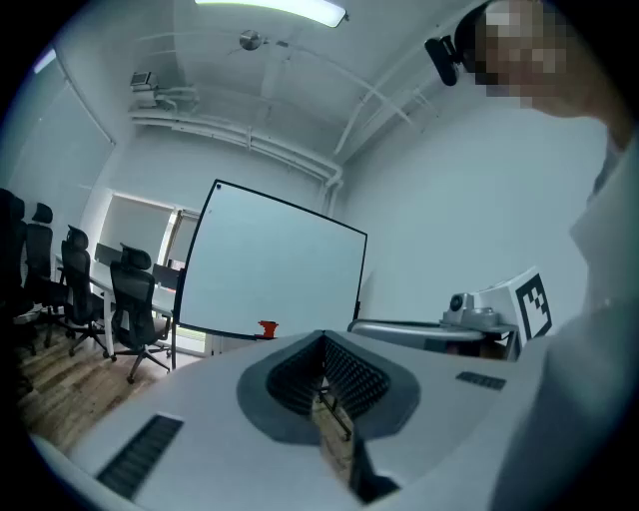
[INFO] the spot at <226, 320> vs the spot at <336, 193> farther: the spot at <336, 193>
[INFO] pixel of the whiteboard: <270, 264>
